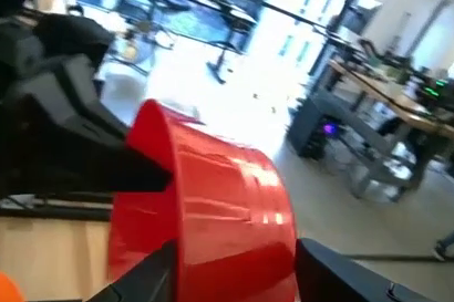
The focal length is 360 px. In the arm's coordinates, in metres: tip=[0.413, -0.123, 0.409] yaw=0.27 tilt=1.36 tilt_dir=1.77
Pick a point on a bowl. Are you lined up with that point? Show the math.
Bowl: at (215, 266)
Spot straight below the gripper: (248, 259)
Offset right in the image ≈ -0.011 m
Offset up in the image ≈ -0.008 m
Image right, in the arm's axes = (cos(yaw), sin(yaw)) = (cos(0.27), sin(0.27)) = (0.964, 0.267)
Image up, in the arm's axes = (-sin(yaw), cos(yaw)) = (-0.267, 0.964)
Move = offset right × image right + offset up × image up = -0.011 × (0.964, 0.267) + (-0.008) × (-0.267, 0.964) = (-0.008, -0.011) m
Goal = tip + move = (0.413, -0.123) + (-0.008, -0.011) = (0.405, -0.134) m
Length of the move = √((-0.008)² + (-0.011)²) = 0.014 m
Lined up (within 0.02 m)? 0.014 < 0.02, so yes
